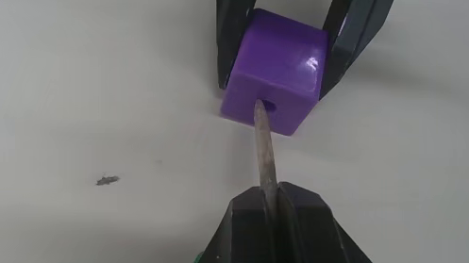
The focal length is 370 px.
Width-wise, the purple cube comes in at 30 mm.
The estimated depth of the purple cube from the camera is 123 mm.
